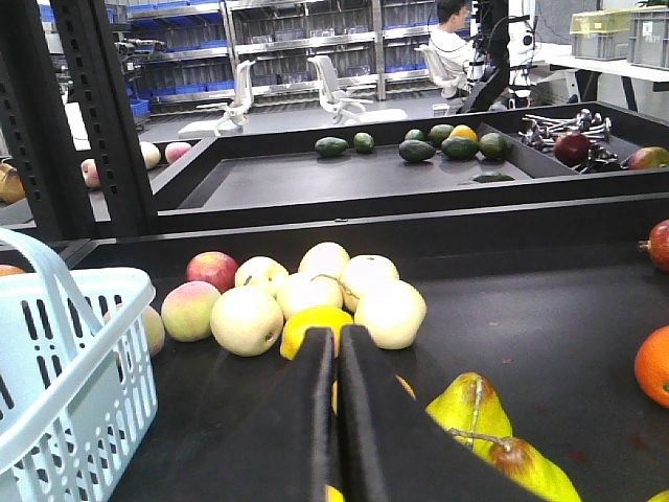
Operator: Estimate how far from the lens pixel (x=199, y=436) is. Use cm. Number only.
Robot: 51.3
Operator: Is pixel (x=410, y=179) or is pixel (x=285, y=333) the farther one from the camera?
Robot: pixel (x=410, y=179)
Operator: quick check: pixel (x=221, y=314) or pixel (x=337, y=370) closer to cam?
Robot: pixel (x=337, y=370)
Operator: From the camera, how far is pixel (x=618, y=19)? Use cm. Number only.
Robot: 257.3
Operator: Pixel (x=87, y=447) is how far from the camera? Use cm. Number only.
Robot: 40.3
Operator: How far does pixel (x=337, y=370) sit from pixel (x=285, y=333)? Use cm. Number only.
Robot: 48.7
